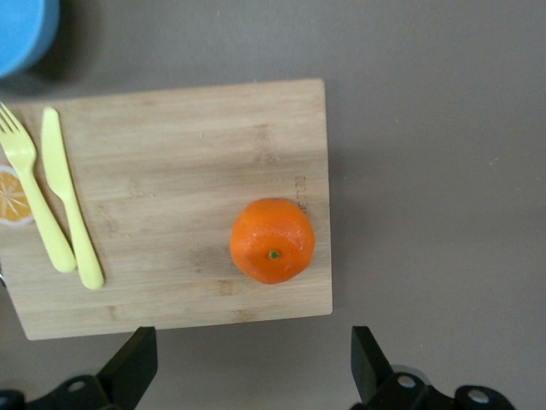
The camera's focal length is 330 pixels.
Prompt: What is the lateral distance, with direction, from the gripper tips to the board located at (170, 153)? Use centimetres.
Response: Left by 8.4 centimeters.

Prompt: Still short of the board after the jaws advance 30 centimeters straight ahead?
Response: No.

Prompt: How far is the board from the tool's pointing line, up or down, in the wrist camera image? Use centimetres.
Response: Up by 10.0 centimeters.

